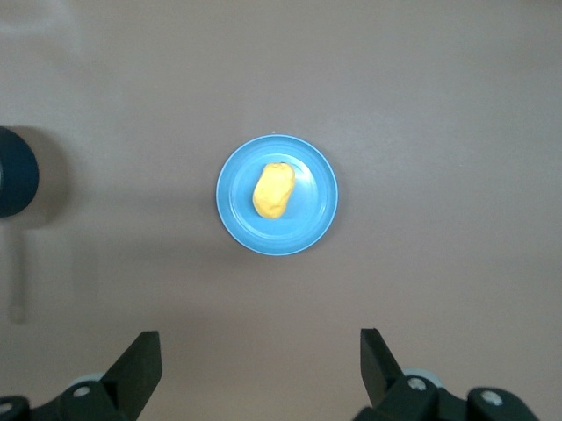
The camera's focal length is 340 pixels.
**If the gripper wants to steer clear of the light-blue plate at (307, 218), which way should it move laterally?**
left

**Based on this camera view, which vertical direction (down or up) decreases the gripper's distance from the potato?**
up

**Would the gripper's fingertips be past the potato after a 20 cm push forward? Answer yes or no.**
no

